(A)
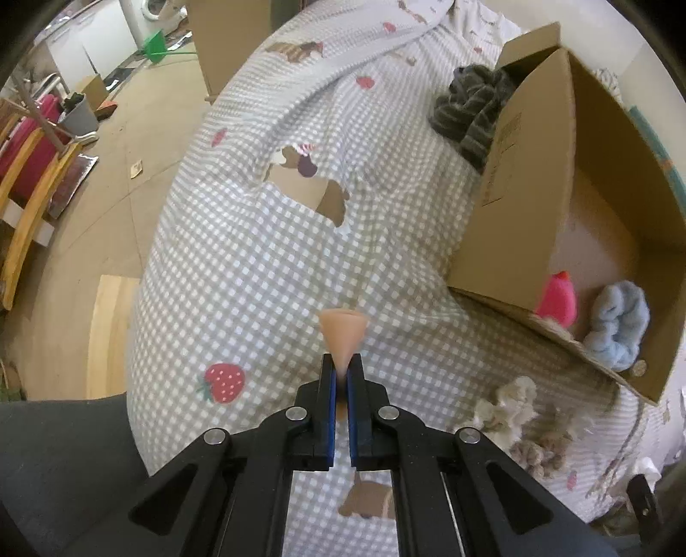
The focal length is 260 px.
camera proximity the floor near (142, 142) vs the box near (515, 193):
the box
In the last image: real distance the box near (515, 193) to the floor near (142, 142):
126 cm
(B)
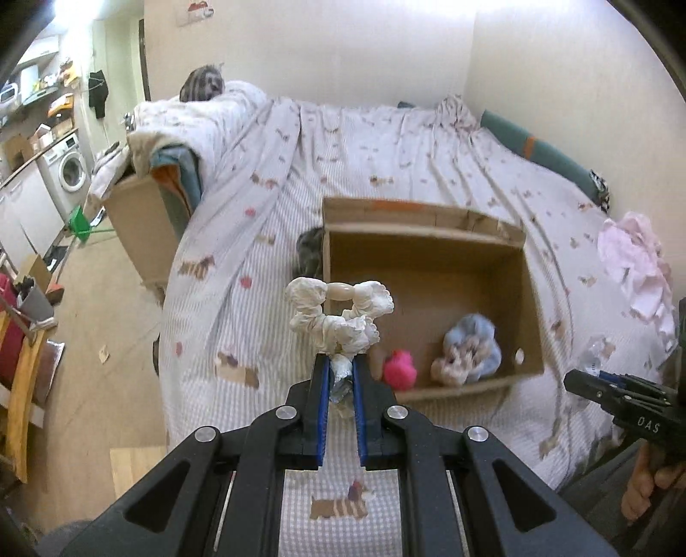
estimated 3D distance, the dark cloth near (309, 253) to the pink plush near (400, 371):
22 cm
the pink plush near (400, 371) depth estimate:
31 cm
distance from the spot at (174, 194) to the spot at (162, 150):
10 cm
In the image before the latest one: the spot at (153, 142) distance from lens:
74 cm
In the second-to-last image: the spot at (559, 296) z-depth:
15 cm
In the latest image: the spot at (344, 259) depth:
35 cm
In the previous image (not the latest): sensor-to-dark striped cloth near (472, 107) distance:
18 cm
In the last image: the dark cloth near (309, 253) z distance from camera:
41 cm
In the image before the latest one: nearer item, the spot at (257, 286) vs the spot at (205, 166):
the spot at (257, 286)
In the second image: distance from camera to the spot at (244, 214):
51 cm
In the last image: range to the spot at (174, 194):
44 cm
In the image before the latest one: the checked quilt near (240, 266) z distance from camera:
15 cm
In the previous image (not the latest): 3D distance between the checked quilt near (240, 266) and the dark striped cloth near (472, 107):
24 cm
